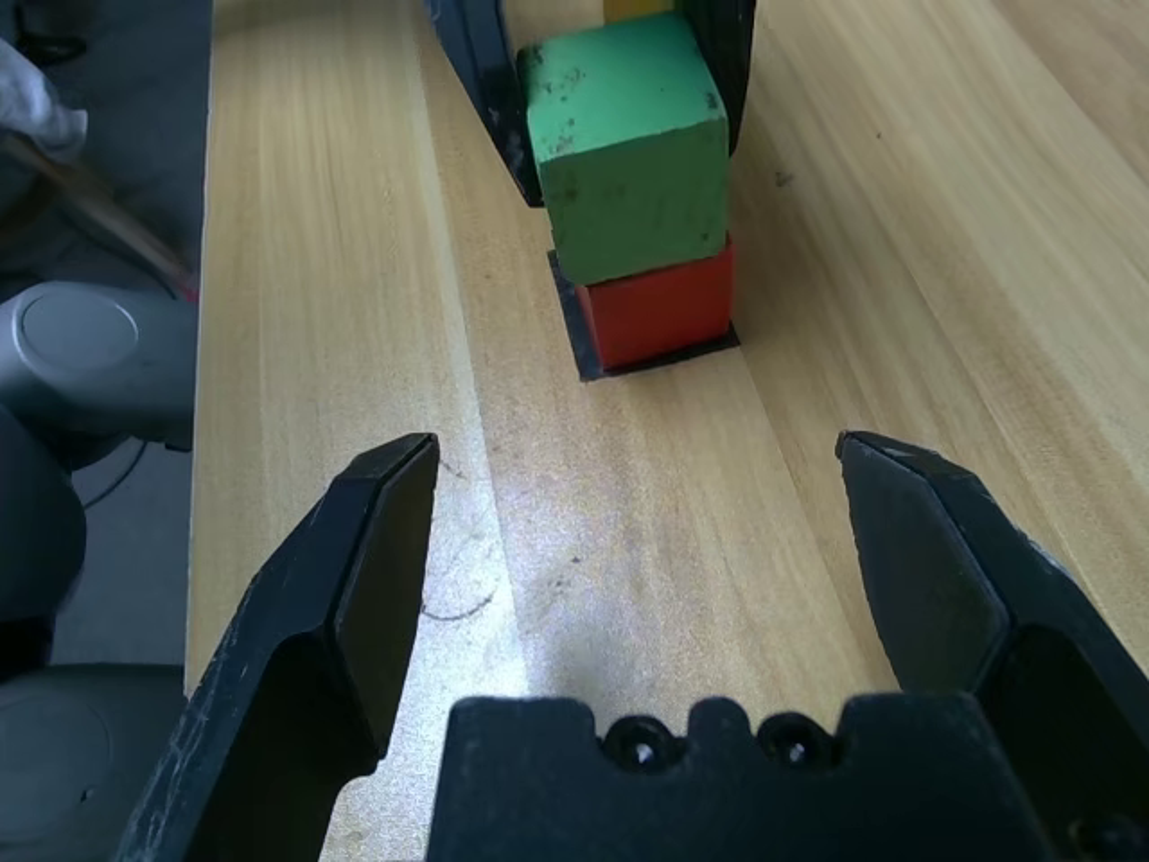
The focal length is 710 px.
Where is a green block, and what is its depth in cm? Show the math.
Pixel: (623, 103)
Opposite edges: (537, 168), (726, 125)
Size in pixels = √((726 − 537)² + (168 − 125)²) = 194 px
True size ≈ 4.0 cm
Distance from the camera = focal length × true size ÷ size in pixels = 710 × 4.0 ÷ 194 = 14.6 cm
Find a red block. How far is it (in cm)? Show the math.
Pixel: (643, 315)
Opposite edges: (591, 330), (733, 284)
Size in pixels = √((733 − 591)² + (330 − 284)²) = 149 px
True size ≈ 4.1 cm
Distance from the camera = focal length × true size ÷ size in pixels = 710 × 4.1 ÷ 149 = 19.5 cm
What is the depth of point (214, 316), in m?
0.24
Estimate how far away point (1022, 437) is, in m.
0.19
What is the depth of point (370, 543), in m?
0.09
